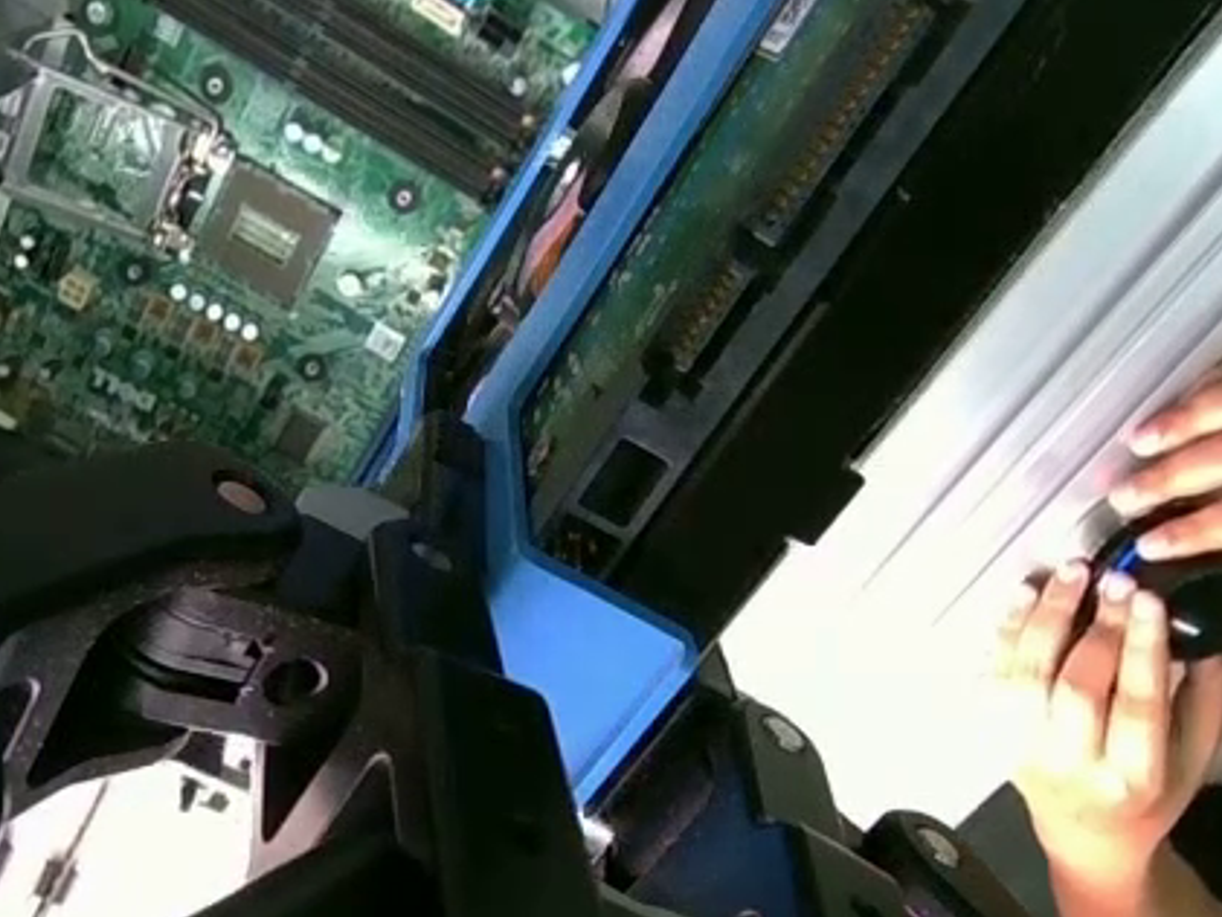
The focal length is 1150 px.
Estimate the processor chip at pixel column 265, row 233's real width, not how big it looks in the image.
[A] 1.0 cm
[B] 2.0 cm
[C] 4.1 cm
[C]
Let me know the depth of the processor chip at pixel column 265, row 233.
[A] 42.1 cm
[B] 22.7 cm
[A]
